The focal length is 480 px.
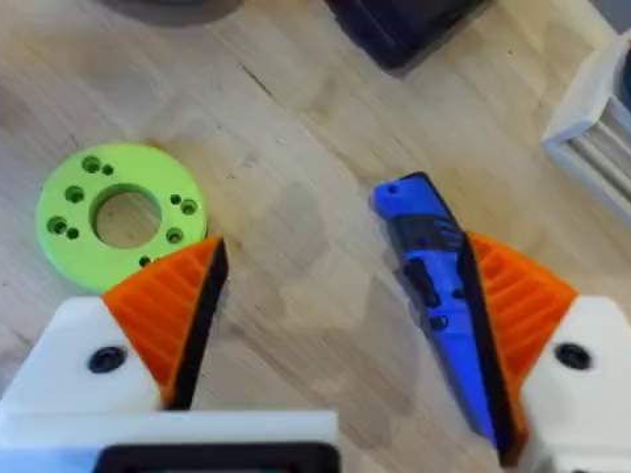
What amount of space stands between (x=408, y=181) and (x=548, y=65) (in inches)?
8.49

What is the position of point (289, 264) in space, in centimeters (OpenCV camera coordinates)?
(-1.7, 1.9, 32.0)

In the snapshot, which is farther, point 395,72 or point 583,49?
point 583,49

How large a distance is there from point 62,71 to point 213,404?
8.72 inches

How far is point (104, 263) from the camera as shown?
269 mm

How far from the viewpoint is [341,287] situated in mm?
329

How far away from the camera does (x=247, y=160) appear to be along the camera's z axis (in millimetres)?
323

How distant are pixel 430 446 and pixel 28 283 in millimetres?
271

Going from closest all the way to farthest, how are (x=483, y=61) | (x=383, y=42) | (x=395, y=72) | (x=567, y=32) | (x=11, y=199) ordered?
(x=11, y=199), (x=383, y=42), (x=395, y=72), (x=483, y=61), (x=567, y=32)

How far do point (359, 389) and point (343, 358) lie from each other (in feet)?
0.08

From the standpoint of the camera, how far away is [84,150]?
0.906ft

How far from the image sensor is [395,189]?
324mm

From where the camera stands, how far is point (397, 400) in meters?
0.33

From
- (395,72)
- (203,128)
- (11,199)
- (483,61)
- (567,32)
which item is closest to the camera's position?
(11,199)

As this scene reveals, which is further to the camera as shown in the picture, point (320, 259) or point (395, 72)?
point (395, 72)

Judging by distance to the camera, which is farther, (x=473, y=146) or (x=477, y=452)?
(x=473, y=146)

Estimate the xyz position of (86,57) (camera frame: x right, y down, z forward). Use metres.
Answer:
(-0.142, -0.112, 0.303)

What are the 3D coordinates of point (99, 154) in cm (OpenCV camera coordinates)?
(-12.3, -4.7, 27.8)

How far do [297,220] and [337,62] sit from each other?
126 millimetres

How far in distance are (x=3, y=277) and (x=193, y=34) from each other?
0.19 meters

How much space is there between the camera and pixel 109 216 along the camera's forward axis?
0.947ft

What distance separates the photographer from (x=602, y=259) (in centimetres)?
40.4

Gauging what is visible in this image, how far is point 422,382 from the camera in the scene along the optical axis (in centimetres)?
33.5
